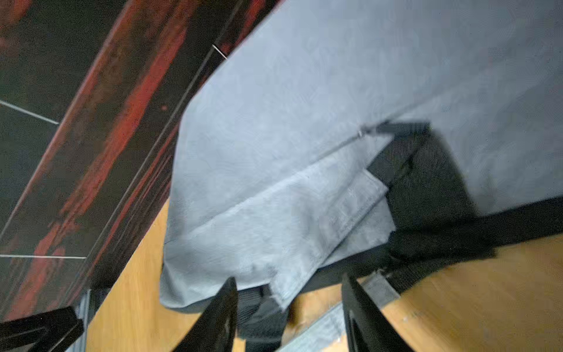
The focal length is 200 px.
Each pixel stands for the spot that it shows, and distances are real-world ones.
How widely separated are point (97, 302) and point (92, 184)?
0.250 m

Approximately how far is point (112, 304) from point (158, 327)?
0.182m

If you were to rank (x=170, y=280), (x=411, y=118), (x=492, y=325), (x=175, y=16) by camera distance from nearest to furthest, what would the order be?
(x=492, y=325)
(x=411, y=118)
(x=170, y=280)
(x=175, y=16)

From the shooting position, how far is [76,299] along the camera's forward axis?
1.431 ft

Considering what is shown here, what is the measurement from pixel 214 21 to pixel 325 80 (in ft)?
0.929

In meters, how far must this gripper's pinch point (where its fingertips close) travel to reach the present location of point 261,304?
0.068

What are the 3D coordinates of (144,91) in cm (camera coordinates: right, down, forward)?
(-23.0, -13.0, 33.1)

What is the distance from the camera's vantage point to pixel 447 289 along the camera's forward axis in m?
0.103

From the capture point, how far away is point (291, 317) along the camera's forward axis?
0.143 m

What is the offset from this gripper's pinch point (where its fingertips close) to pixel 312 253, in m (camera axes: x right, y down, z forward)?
(0.021, -0.001, 0.039)

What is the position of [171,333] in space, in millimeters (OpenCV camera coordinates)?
(-125, 169, 225)

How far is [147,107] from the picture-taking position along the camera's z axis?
343mm

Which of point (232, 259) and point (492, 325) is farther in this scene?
point (232, 259)

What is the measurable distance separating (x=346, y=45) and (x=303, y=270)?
0.167 metres

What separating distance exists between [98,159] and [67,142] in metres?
0.043

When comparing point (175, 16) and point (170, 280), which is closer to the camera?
point (170, 280)

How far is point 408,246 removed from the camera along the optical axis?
0.349 ft

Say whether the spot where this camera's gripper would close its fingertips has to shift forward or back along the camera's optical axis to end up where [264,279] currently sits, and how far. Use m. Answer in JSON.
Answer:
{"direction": "forward", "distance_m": 0.058}

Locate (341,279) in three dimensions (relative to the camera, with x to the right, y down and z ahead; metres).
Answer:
(0.039, 0.064, 0.129)

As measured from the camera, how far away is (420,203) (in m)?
0.110

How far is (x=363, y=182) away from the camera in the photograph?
0.127 meters

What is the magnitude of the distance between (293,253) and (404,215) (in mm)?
75

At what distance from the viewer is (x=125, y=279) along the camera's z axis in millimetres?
350

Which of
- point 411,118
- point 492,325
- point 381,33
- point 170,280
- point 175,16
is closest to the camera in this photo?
point 492,325

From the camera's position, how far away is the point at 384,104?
0.135m

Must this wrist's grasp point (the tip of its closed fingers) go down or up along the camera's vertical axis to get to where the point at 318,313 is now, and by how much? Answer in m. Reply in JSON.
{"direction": "down", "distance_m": 0.037}

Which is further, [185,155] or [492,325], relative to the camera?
[185,155]
